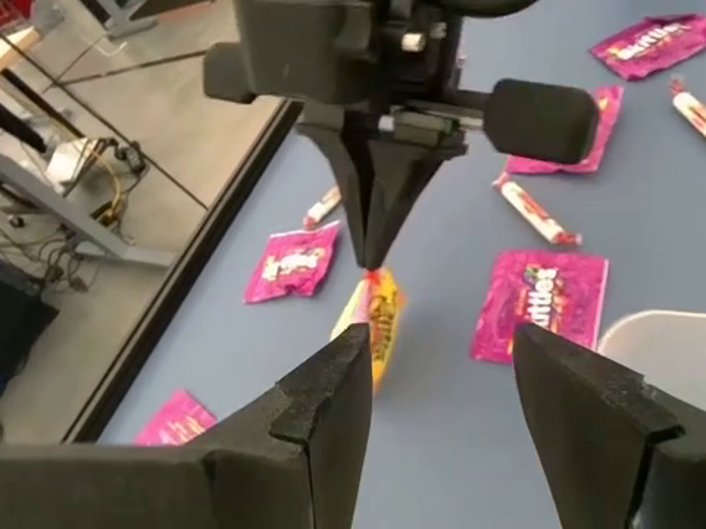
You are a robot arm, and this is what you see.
depth to the point at x=421, y=507:
10.0 inches
estimated depth of the point at x=33, y=299:
86.8 inches
the point at x=619, y=155 camera range:
12.9 inches
farther one between the point at x=494, y=34 and the point at x=528, y=469:
the point at x=494, y=34
